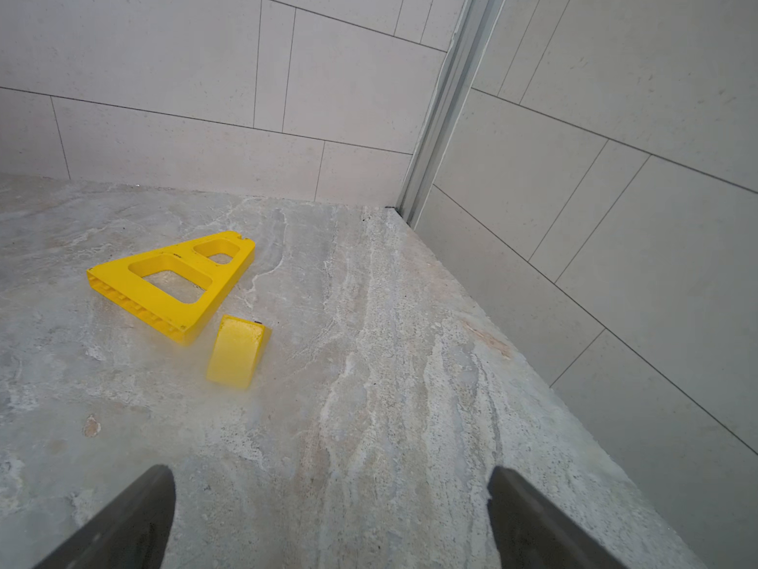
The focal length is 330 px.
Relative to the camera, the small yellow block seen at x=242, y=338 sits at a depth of 219 millimetres.
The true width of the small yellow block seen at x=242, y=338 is 32 millimetres.
